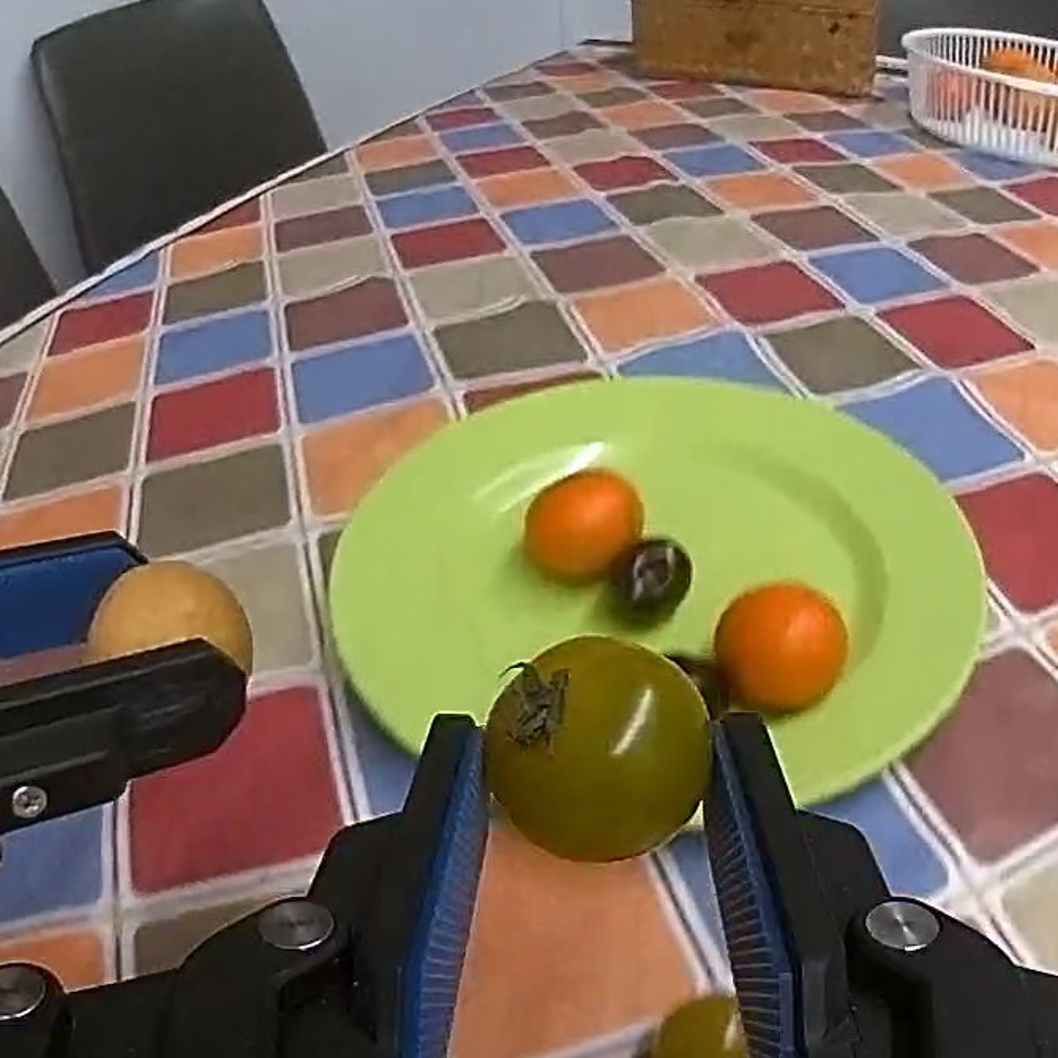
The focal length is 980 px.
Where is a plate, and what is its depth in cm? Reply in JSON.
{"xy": [741, 466], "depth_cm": 38.2}
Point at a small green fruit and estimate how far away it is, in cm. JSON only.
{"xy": [697, 1050], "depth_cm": 18.5}
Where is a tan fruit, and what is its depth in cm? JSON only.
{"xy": [165, 611], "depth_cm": 13.6}
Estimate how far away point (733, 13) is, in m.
0.908
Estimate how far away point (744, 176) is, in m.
0.698
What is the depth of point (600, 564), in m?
0.321
